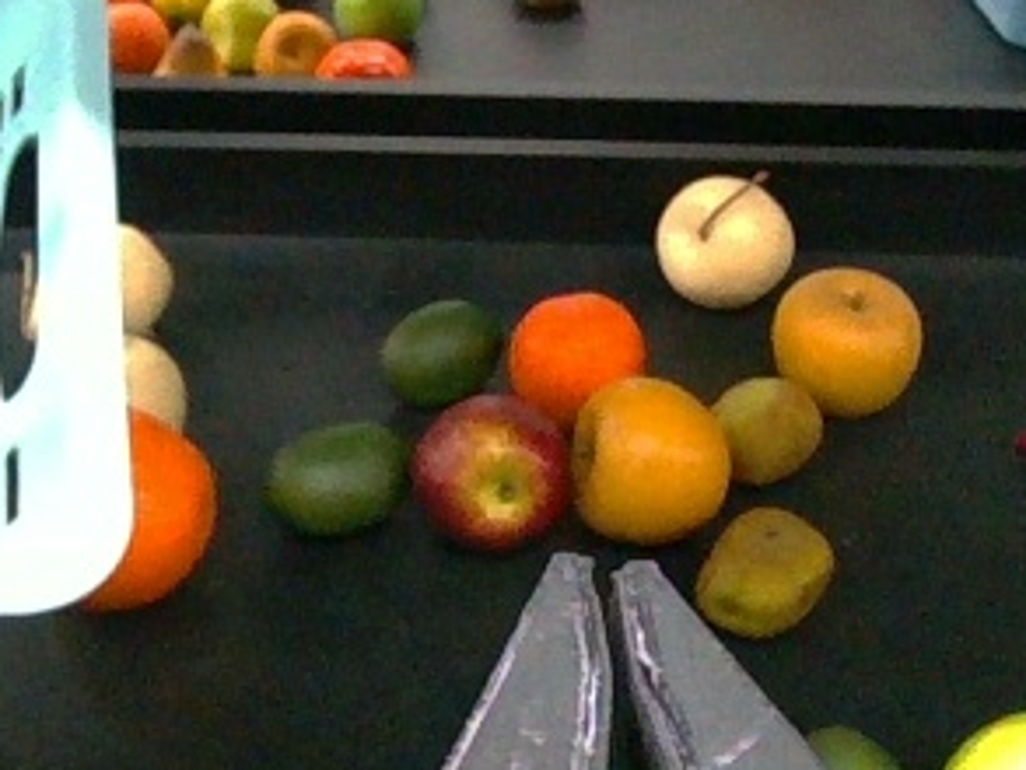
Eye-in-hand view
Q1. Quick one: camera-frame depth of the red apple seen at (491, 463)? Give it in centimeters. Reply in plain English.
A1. From where the picture was taken, the red apple seen at (491, 463) is about 70.5 centimeters away.

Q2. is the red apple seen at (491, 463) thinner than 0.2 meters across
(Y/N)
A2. Y

